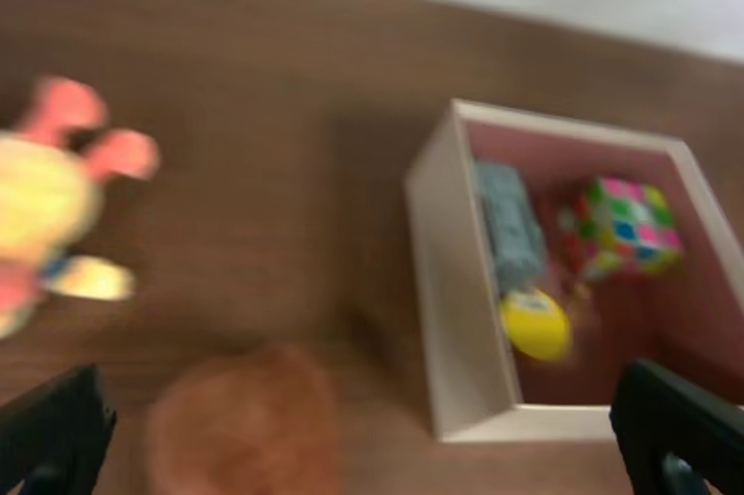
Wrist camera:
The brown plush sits 13 cm from the gripper's fingertips.
